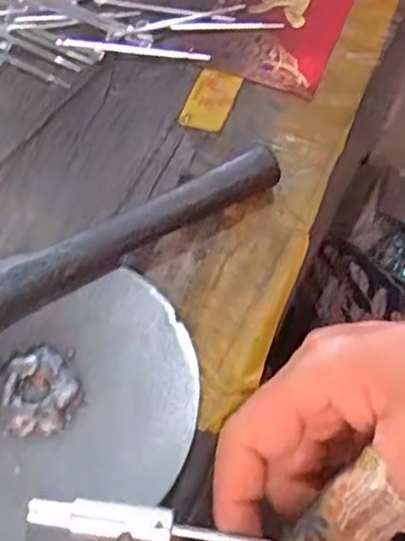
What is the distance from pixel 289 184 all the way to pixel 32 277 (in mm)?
138

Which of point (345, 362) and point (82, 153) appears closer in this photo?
point (345, 362)

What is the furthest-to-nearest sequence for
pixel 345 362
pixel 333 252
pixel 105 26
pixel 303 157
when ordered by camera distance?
1. pixel 333 252
2. pixel 105 26
3. pixel 303 157
4. pixel 345 362

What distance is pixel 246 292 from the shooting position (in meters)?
0.313

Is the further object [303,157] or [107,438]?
[303,157]

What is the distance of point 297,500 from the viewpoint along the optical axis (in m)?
0.267

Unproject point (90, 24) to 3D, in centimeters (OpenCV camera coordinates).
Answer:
(-6.8, -14.9, 40.0)

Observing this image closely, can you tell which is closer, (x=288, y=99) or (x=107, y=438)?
(x=107, y=438)

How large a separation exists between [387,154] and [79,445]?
1011 mm

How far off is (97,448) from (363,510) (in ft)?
0.339

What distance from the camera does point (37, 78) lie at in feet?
1.248

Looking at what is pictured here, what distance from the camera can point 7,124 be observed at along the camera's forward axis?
0.363 m

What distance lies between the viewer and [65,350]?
11.41 inches

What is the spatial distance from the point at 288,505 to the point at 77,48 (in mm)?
269

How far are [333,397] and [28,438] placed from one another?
11.8cm

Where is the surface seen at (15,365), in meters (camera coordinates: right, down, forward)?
(-0.075, 0.037, 0.285)

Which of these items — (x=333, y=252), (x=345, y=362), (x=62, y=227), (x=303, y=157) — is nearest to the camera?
(x=345, y=362)

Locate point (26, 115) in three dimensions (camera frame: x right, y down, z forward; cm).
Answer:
(-9.5, -8.5, 36.6)

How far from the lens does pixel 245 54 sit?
0.390m

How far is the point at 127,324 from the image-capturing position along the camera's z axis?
29.6 cm

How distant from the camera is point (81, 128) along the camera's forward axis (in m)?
0.365

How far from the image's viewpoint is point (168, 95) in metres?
0.379
